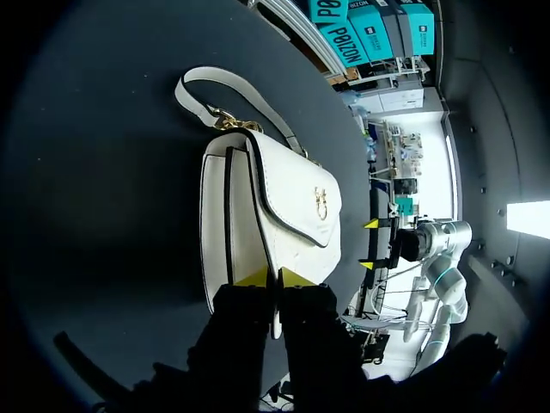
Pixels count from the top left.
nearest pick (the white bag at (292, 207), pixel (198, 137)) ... The white bag at (292, 207)
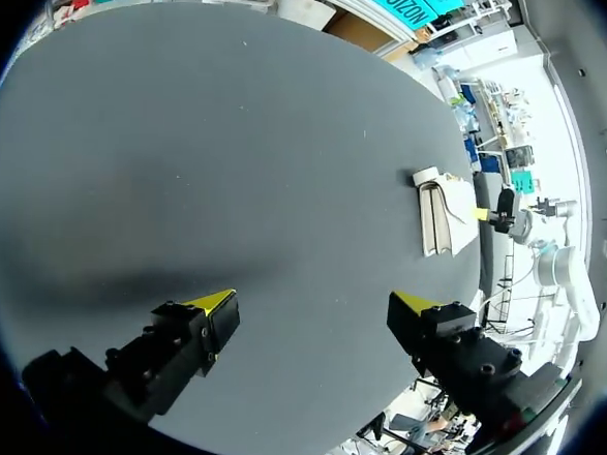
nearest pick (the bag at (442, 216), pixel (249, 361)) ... Pixel (249, 361)
